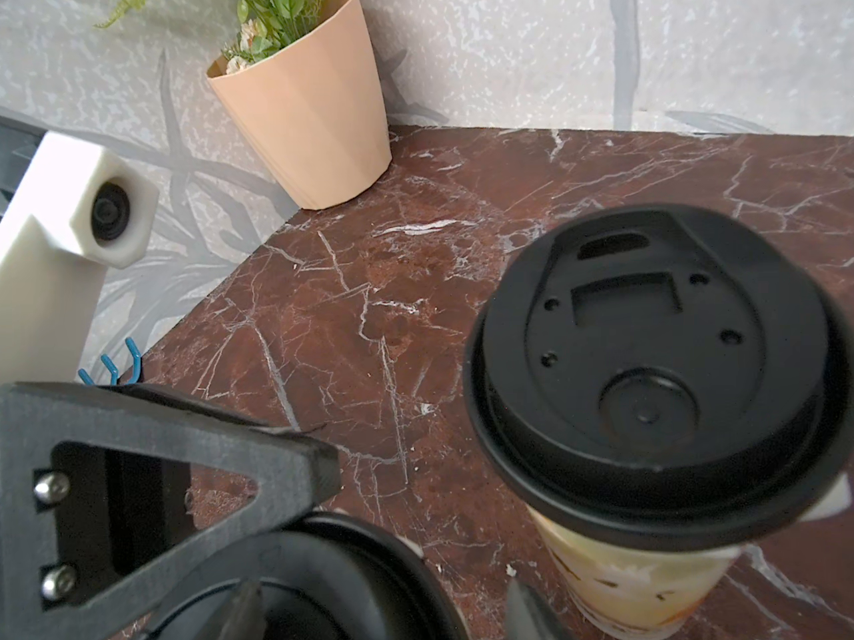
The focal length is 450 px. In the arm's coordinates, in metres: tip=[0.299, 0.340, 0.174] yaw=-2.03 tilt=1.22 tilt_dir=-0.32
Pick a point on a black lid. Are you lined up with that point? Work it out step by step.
Black lid: pixel (664, 386)
Going straight down, the gripper lands at: (383, 600)
Gap right in the image ≈ 0.067 m
Gap up in the image ≈ 0.035 m
Image right, in the arm's axes = (cos(yaw), sin(yaw)) = (cos(-2.03), sin(-2.03)) = (-0.443, -0.896)
Image up, in the arm's axes = (-sin(yaw), cos(yaw)) = (0.896, -0.443)
Move = gap right × image right + gap up × image up = 0.067 × (-0.443, -0.896) + 0.035 × (0.896, -0.443) = (0.002, -0.076) m
New position = tip + move = (0.299, 0.340) + (0.002, -0.076) = (0.301, 0.264) m
Distance to move = √(0.002² + (-0.076)²) = 0.076 m
Lined up (within 0.02 m)? 0.076 ≥ 0.02, so no
